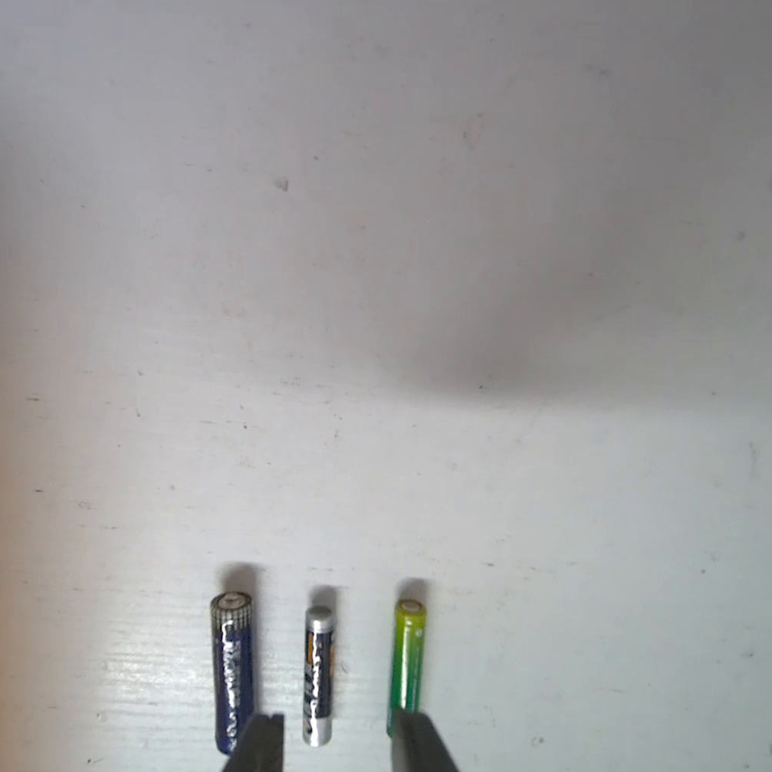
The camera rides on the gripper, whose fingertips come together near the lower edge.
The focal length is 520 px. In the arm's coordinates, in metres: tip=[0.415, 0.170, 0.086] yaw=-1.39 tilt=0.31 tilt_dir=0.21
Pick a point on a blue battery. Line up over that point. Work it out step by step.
Blue battery: pixel (232, 624)
Going straight down, the gripper lands at: (335, 578)
Error right in the image ≈ -0.030 m
Error up in the image ≈ -0.009 m
Image right, in the arm's axes = (cos(yaw), sin(yaw)) = (cos(-1.39), sin(-1.39)) = (0.180, -0.984)
Image up, in the arm's axes = (-sin(yaw), cos(yaw)) = (0.984, 0.180)
Move = error right × image right + error up × image up = -0.030 × (0.180, -0.984) + (-0.009) × (0.984, 0.180) = (-0.014, 0.028) m
Goal = tip + move = (0.415, 0.170) + (-0.014, 0.028) = (0.401, 0.198) m
Distance to move = √((-0.014)² + 0.028²) = 0.031 m
Lined up to begin with (within 0.02 m)? 0.031 ≥ 0.02, so no
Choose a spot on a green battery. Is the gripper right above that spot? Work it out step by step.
Green battery: pixel (411, 611)
Going straight down, the gripper lands at: (335, 578)
Error right in the image ≈ 0.024 m
Error up in the image ≈ -0.006 m
Image right, in the arm's axes = (cos(yaw), sin(yaw)) = (cos(-1.39), sin(-1.39)) = (0.180, -0.984)
Image up, in the arm's axes = (-sin(yaw), cos(yaw)) = (0.984, 0.180)
Move = error right × image right + error up × image up = 0.024 × (0.180, -0.984) + (-0.006) × (0.984, 0.180) = (-0.002, -0.025) m
Goal = tip + move = (0.415, 0.170) + (-0.002, -0.025) = (0.413, 0.145) m
Distance to move = √((-0.002)² + (-0.025)²) = 0.025 m
Lined up (within 0.02 m)? 0.025 ≥ 0.02, so no
